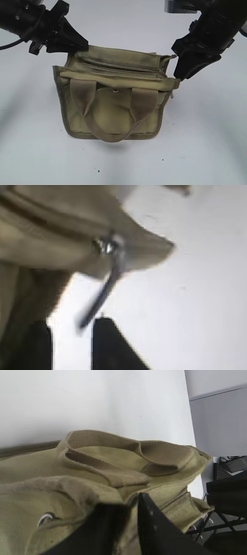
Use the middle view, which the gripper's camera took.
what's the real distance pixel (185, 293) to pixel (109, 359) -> 9 inches
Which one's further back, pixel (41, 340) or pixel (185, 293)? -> Pixel (185, 293)
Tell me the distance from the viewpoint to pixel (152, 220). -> 12 inches
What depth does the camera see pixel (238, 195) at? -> 12 inches
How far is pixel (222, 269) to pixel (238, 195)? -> 2 inches
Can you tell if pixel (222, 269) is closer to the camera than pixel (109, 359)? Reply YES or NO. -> NO
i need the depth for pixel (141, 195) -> 12 inches
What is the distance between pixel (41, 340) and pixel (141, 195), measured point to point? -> 9 inches
